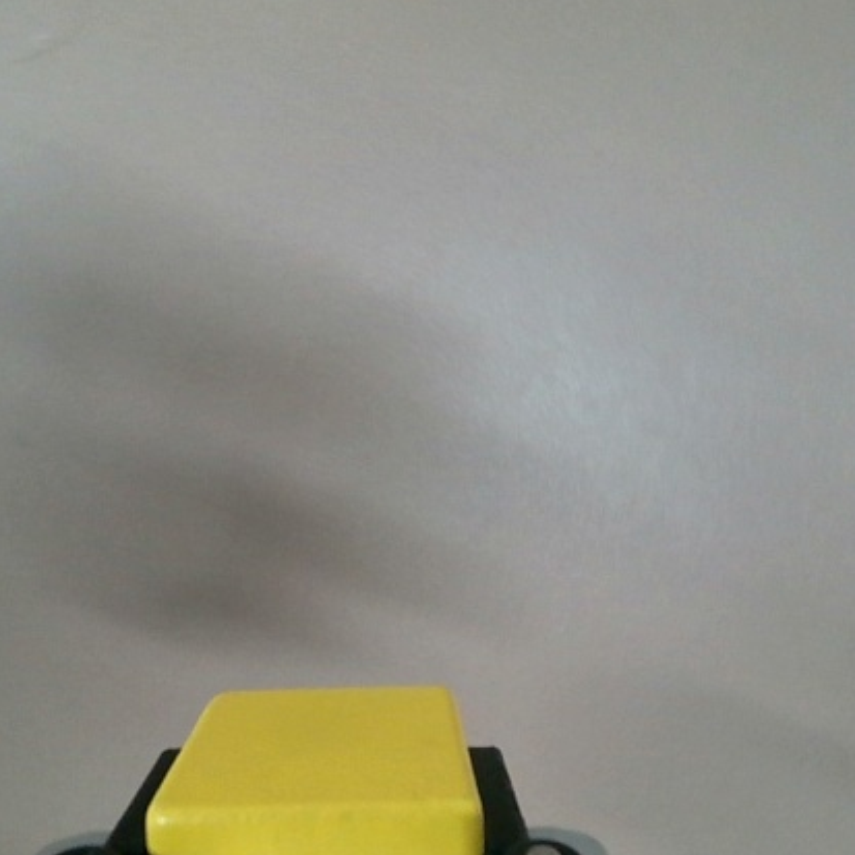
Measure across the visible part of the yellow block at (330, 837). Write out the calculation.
Actual span ≈ 4.9 cm
Opposite edges: (148, 837), (481, 837)
Span in the image = 481 - 148 = 333 px
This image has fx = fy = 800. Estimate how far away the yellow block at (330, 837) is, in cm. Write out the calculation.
Depth = focal length × actual span / span in the image = 800 × 4.9 / 333 = 11.8 cm
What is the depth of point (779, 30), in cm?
26.4
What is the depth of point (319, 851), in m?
0.119
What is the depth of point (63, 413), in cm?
29.1
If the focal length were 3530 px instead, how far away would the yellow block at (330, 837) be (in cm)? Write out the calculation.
Depth = focal length × actual span / span in the image = 3530 × 4.9 / 333 = 51.9 cm
